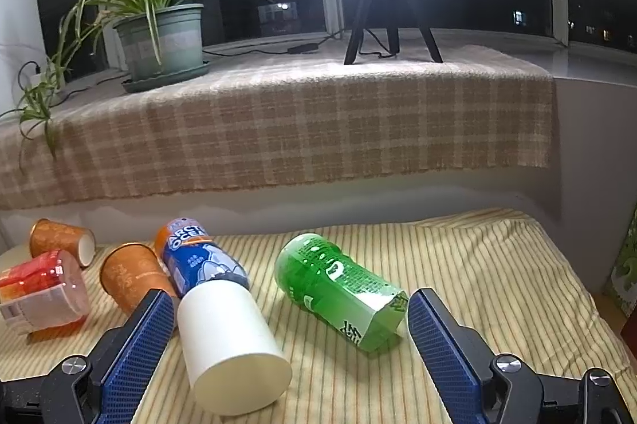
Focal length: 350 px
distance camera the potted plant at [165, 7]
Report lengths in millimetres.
Approx. 426 millimetres.
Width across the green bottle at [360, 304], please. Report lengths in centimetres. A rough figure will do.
Approx. 5 centimetres.
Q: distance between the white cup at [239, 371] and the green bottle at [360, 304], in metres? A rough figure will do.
Approx. 0.10 metres.
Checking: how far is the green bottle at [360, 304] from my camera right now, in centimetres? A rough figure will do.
Approx. 26 centimetres.
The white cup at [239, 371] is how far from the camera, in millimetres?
Approx. 210 millimetres.
